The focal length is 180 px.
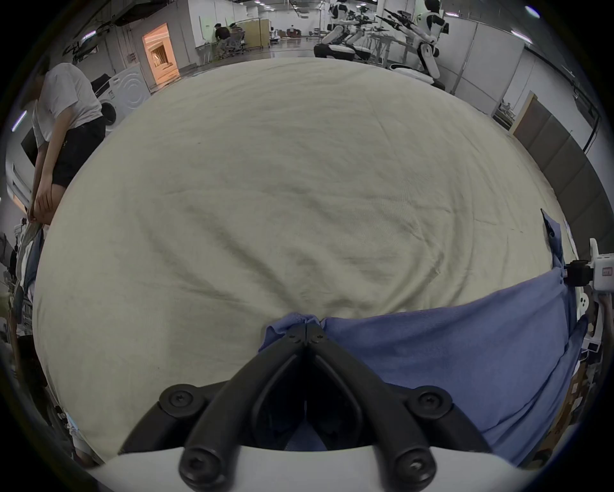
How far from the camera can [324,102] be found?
0.202 m

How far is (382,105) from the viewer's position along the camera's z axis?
8.32 inches

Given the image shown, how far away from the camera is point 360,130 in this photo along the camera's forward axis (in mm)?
167

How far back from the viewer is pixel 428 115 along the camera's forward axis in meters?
0.220

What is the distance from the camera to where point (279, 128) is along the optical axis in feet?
0.541

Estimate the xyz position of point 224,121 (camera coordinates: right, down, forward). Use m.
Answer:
(-0.106, -0.159, 0.180)

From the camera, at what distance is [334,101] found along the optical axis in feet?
0.670

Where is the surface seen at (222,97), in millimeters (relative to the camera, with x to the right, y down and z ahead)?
(-151, -266, 228)

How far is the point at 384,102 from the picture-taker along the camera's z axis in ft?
0.714

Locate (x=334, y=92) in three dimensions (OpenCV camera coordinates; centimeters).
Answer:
(4.5, -25.3, 22.5)

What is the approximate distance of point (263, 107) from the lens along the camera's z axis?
0.634 ft

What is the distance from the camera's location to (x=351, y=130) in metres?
0.166

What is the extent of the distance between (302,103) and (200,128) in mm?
140

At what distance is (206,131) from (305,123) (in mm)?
123
